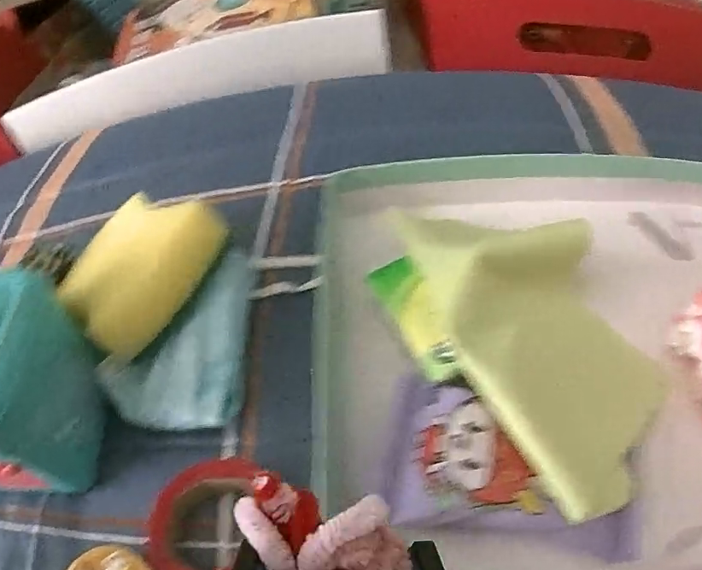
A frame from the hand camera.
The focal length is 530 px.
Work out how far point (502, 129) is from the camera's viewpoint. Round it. Around 13 inches.
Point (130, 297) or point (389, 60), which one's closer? Point (130, 297).
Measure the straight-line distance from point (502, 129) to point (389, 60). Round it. Around 7 inches.
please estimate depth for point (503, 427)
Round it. Around 7 inches.
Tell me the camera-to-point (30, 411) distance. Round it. Around 7 inches.
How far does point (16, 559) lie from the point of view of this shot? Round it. Around 7 inches.
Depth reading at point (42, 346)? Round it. Around 7 inches.
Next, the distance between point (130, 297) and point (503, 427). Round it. Around 6 inches.
